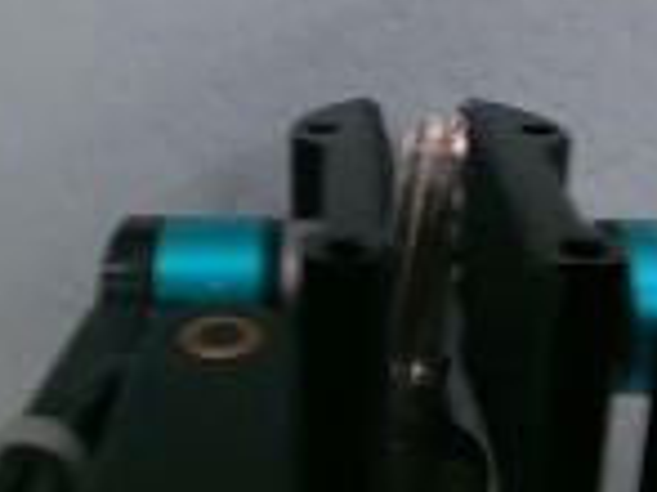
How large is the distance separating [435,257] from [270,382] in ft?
0.111

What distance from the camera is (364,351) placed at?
78 millimetres

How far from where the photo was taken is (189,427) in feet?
0.207

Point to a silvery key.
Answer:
[422,342]

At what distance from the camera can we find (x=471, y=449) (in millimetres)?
95

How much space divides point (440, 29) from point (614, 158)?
27mm

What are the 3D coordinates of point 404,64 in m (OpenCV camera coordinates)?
(0.009, -0.023, 0.119)

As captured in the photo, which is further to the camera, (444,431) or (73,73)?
(73,73)

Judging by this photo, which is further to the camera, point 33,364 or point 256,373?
point 33,364

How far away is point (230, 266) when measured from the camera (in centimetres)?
8.1

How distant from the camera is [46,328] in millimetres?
113

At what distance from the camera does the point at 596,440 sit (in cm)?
7.9

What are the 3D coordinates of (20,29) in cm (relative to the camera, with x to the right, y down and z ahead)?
(-3.9, -2.8, 12.1)

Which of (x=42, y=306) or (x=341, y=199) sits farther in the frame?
(x=42, y=306)

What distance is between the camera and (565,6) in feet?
0.394

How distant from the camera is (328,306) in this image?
7.7 centimetres
